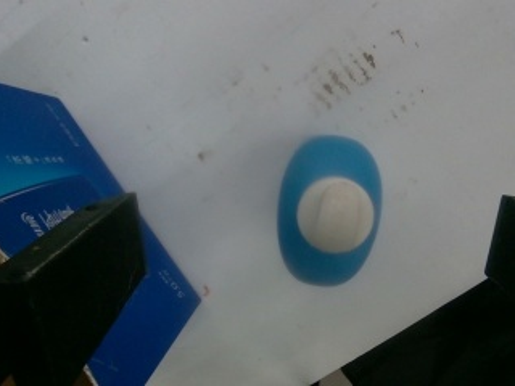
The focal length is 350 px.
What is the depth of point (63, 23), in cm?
32.8
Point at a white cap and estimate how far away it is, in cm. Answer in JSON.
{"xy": [335, 213], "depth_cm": 14.1}
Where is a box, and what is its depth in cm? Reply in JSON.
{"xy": [23, 169], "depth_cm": 23.9}
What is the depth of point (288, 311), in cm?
35.4
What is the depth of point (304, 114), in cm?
32.7
